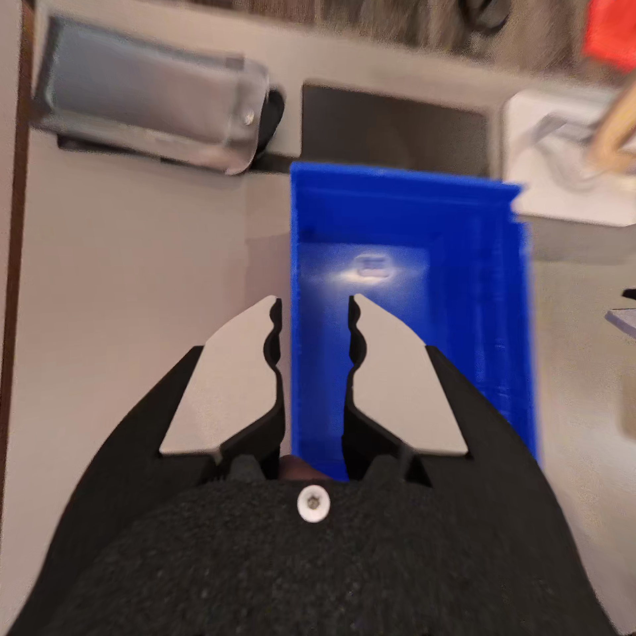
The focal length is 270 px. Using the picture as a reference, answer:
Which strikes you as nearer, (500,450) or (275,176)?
(500,450)

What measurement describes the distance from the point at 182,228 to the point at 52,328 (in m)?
0.157

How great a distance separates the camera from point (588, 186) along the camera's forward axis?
375mm

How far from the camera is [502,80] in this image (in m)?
0.366

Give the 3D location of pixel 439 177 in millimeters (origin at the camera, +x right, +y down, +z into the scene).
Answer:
(104, -120, 227)

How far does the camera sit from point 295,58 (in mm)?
316

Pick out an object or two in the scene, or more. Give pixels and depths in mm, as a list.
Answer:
- white tray (550, 192): 366 mm
- blue open box (509, 309): 251 mm
- dark mat (392, 131): 334 mm

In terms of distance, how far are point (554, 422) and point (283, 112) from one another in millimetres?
505

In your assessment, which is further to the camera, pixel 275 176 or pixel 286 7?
pixel 286 7

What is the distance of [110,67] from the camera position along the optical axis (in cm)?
25.4

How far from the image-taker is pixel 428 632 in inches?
1.43

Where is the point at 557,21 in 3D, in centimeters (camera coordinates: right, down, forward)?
(112.7, -139.7, 125.7)

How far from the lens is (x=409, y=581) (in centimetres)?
4.0

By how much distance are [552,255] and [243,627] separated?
48.5 centimetres

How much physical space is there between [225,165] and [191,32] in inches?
6.76

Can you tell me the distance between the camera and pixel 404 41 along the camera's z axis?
3.674 ft

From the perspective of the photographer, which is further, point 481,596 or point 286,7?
point 286,7

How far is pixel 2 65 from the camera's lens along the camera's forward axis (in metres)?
0.266
